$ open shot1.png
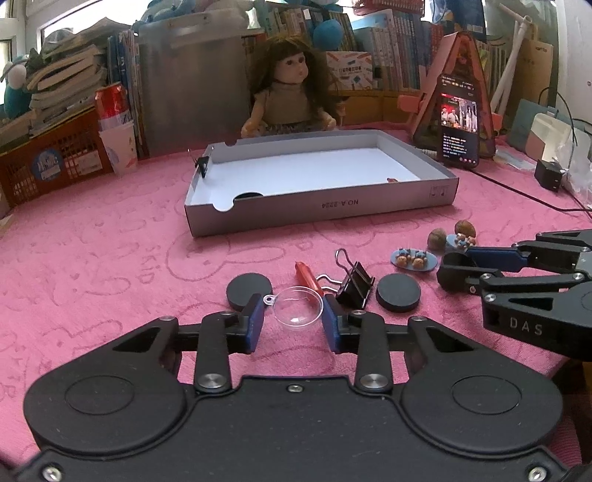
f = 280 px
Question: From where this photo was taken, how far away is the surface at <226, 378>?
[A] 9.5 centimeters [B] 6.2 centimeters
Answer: [B]

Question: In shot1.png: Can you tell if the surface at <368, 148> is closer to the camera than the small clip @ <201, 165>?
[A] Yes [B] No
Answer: [B]

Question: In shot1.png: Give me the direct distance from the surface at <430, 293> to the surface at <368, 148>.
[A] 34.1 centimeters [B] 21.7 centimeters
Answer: [A]

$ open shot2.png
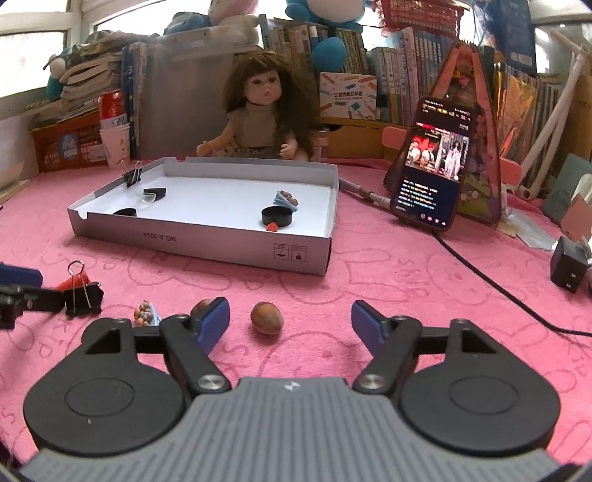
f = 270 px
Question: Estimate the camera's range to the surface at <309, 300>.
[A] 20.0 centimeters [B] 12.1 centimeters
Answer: [A]

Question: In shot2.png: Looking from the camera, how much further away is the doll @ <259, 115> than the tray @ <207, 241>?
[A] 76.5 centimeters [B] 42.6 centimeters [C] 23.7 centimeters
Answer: [C]

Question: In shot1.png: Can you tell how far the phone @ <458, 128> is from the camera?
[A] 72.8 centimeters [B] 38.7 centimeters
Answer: [B]

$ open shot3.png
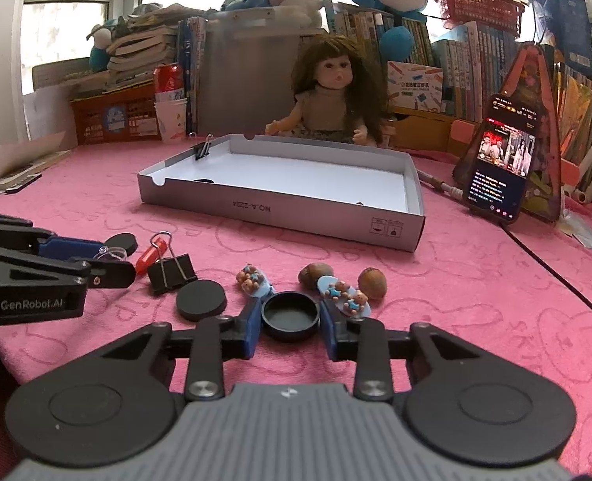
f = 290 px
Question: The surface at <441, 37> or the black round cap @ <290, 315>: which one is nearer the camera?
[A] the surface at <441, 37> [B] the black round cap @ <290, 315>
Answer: [B]

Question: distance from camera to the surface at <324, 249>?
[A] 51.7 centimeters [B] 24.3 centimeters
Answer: [B]

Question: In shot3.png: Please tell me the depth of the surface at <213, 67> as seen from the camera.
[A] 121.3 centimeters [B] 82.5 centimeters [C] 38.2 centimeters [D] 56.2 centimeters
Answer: [D]

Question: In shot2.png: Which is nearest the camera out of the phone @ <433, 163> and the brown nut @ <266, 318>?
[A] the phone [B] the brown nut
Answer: [B]

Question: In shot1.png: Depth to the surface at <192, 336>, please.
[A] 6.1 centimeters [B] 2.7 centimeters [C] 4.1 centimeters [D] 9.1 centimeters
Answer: [D]

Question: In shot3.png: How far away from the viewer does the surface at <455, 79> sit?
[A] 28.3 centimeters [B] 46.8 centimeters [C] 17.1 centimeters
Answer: [B]

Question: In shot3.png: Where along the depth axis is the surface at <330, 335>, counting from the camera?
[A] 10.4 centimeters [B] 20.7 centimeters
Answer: [A]

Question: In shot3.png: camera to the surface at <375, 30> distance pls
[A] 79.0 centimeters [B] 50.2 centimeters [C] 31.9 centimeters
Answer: [B]

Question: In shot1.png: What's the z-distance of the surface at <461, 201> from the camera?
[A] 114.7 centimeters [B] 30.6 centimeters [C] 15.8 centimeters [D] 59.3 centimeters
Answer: [B]

